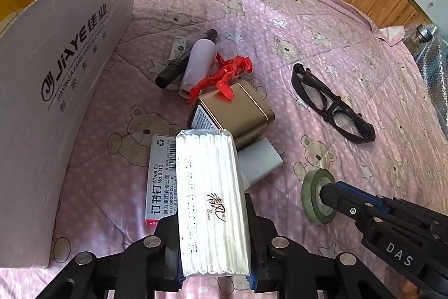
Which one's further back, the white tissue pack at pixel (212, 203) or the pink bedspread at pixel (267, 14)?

pink bedspread

